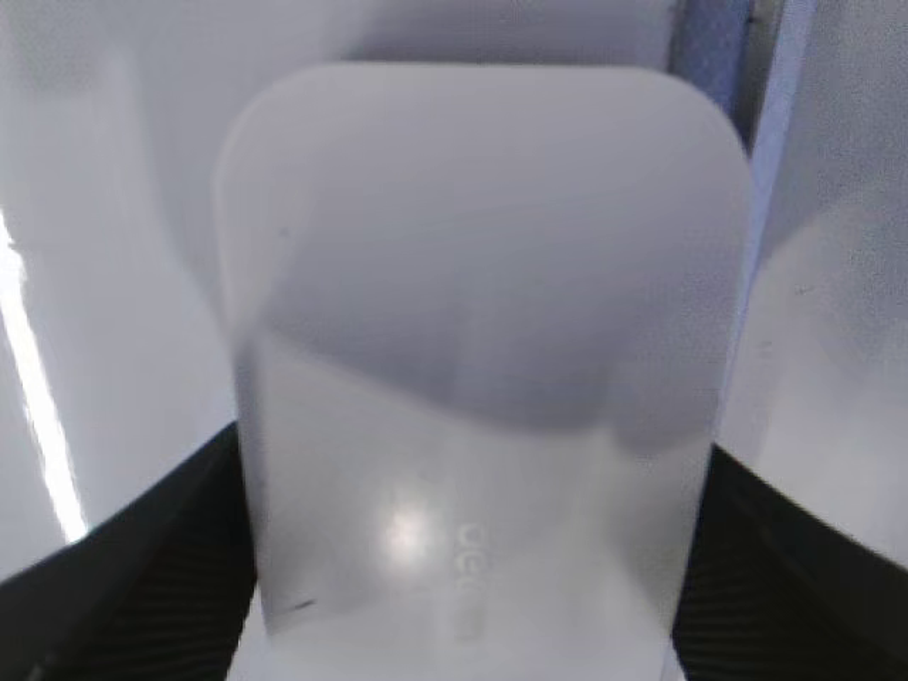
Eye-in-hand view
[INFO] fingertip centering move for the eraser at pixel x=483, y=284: 4 millimetres right, then 40 millimetres up
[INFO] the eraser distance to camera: 88 millimetres
